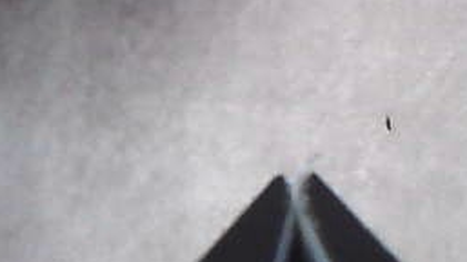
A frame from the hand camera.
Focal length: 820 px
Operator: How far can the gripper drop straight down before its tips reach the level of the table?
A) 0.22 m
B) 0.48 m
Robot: A
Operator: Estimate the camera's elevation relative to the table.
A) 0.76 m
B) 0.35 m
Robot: B
